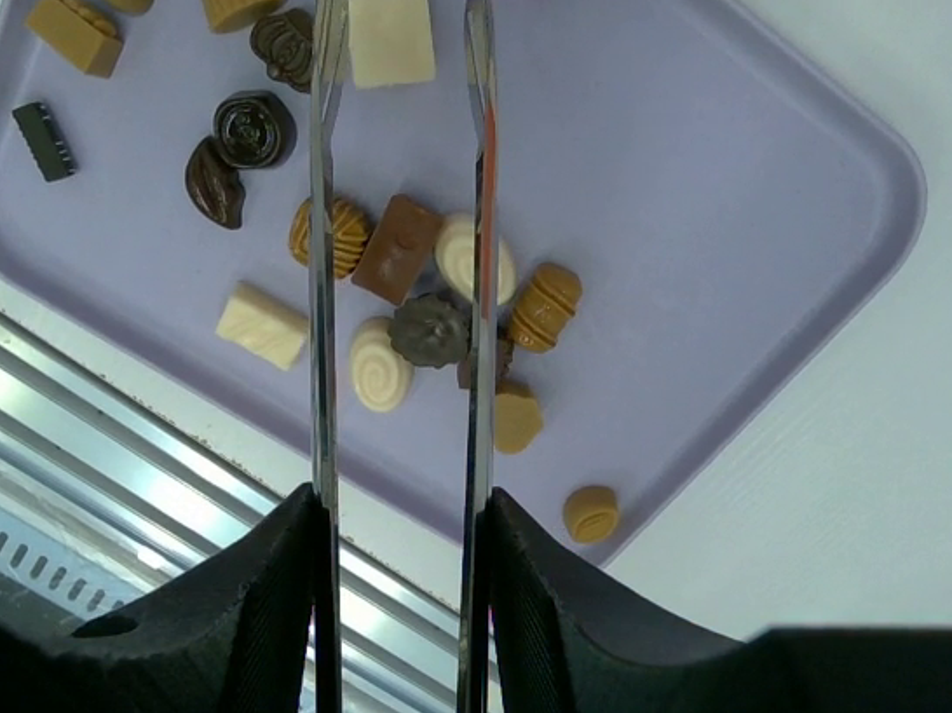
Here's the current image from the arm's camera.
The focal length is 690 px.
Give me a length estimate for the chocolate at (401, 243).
0.035 m

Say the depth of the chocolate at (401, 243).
0.245 m

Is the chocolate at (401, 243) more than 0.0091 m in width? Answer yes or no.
Yes

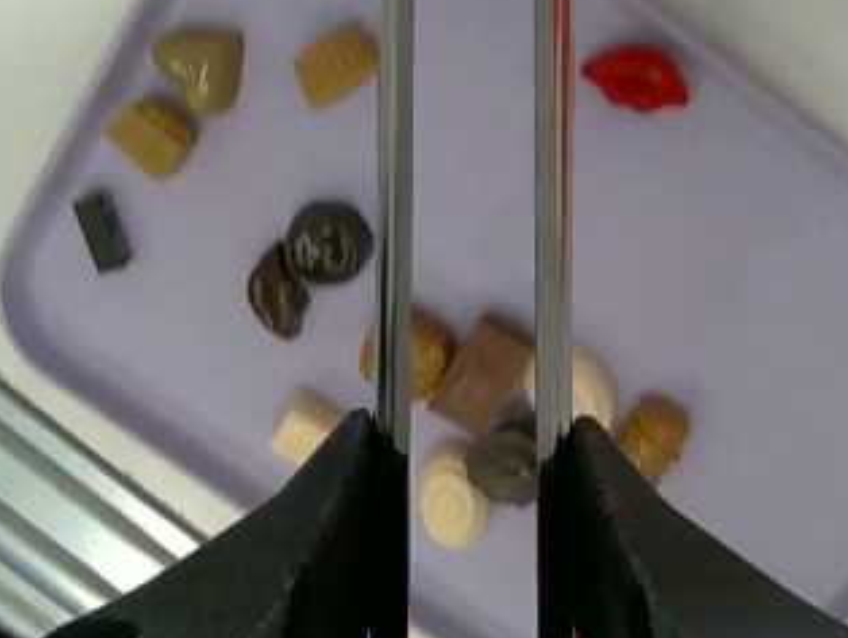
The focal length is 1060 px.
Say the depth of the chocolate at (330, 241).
0.335 m

